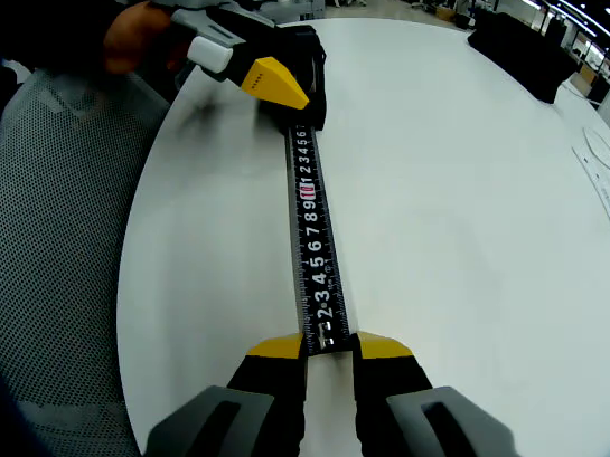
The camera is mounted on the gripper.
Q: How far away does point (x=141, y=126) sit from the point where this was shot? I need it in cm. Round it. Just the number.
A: 24
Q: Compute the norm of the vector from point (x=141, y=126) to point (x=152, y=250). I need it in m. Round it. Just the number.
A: 0.19
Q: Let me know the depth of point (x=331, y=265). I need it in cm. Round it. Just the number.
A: 13
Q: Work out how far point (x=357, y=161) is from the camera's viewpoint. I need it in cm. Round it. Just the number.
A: 18
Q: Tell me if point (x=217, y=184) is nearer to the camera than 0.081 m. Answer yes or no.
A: no
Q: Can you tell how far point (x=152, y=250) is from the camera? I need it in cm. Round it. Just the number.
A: 16
